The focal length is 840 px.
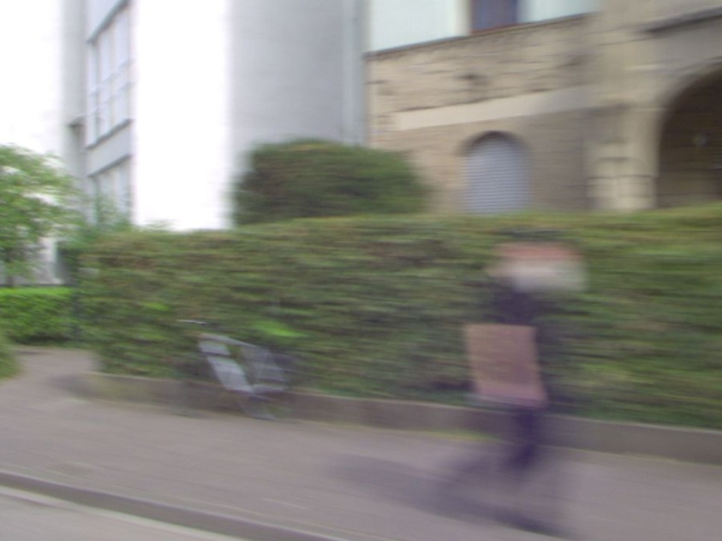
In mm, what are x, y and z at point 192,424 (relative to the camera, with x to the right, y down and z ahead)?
(-1672, 1469, 8427)

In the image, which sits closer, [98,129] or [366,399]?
[366,399]

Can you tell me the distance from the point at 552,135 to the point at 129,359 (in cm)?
729

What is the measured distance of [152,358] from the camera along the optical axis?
9.86 m

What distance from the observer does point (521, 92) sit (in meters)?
13.6

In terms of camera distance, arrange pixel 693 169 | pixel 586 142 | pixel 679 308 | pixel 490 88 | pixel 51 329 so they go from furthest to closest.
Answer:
pixel 51 329, pixel 490 88, pixel 586 142, pixel 693 169, pixel 679 308

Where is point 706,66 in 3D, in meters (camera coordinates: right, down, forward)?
(4.14, -2.35, 9.95)

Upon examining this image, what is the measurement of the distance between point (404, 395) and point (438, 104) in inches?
304

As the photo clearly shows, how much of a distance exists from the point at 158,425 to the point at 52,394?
10.9 feet

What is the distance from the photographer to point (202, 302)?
31.6 feet

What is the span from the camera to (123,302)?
33.4 feet

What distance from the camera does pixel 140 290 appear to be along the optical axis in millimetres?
9959

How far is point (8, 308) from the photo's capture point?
19.3m

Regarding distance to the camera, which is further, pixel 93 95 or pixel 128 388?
pixel 93 95

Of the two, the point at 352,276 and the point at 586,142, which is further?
the point at 586,142

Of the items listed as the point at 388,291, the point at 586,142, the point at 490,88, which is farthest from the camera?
the point at 490,88

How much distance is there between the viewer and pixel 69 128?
25545mm

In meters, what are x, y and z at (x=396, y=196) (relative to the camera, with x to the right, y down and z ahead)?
(0.44, -0.86, 10.10)

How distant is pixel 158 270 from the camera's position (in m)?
10.1

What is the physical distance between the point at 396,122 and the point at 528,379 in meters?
10.7

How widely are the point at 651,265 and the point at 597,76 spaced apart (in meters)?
4.91

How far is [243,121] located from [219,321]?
39.6ft

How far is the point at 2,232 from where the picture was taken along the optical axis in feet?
66.8
